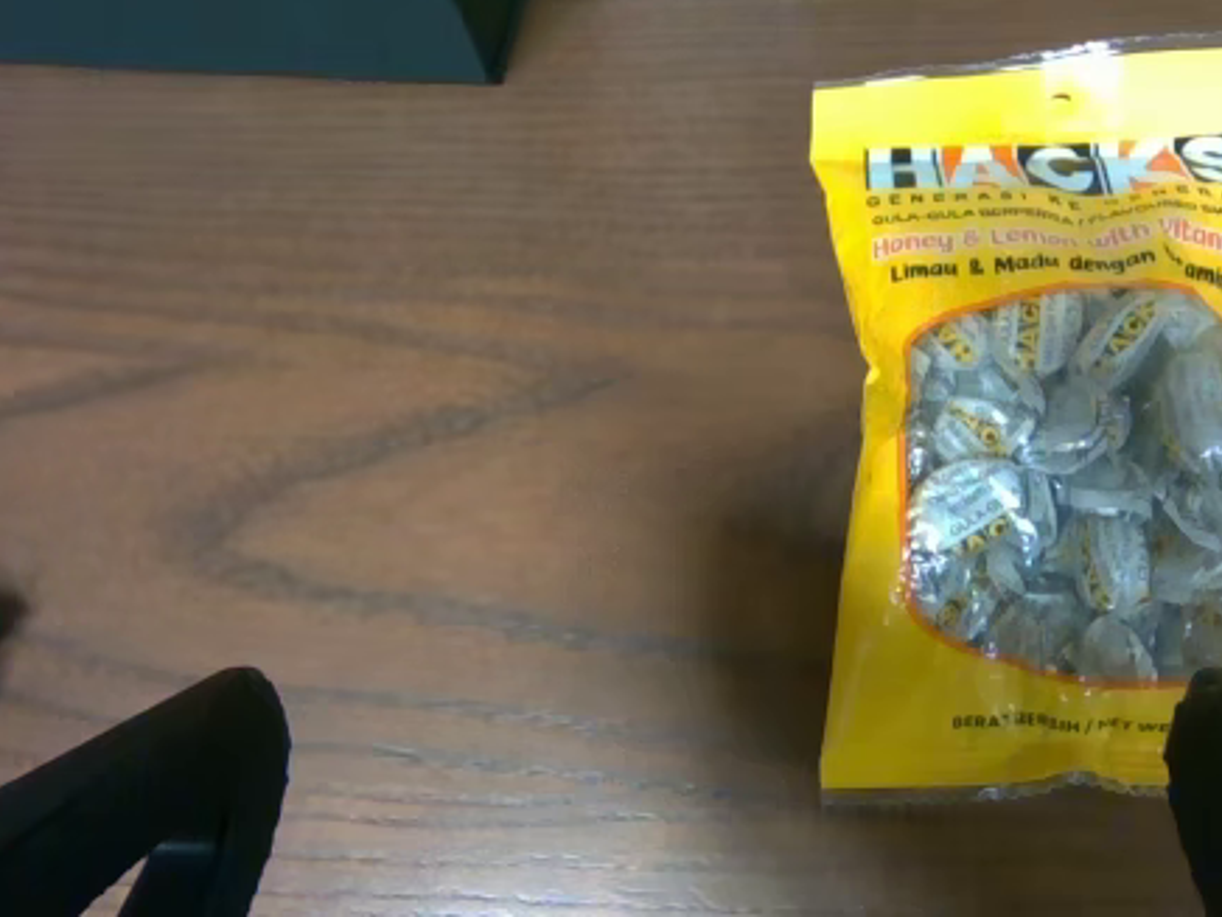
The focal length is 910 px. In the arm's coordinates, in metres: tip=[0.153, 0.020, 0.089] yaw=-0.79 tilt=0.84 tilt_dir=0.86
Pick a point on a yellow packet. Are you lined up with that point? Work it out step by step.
Yellow packet: pixel (1108, 542)
Spot straight below the gripper: (767, 772)
Error right in the picture ≈ 0.068 m
Error up in the picture ≈ 0.041 m
Picture right, in the arm's axes = (cos(yaw), sin(yaw)) = (cos(-0.79), sin(-0.79)) = (0.704, -0.710)
Picture up, in the arm's axes = (-sin(yaw), cos(yaw)) = (0.710, 0.704)
Move = error right · picture right + error up · picture up = 0.068 · (0.704, -0.710) + 0.041 · (0.710, 0.704) = (0.077, -0.019) m
Goal = tip + move = (0.153, 0.020) + (0.077, -0.019) = (0.230, 0.001) m
Distance to move = √(0.077² + (-0.019)²) = 0.079 m
Lined up (within 0.02 m)? 0.079 ≥ 0.02, so no
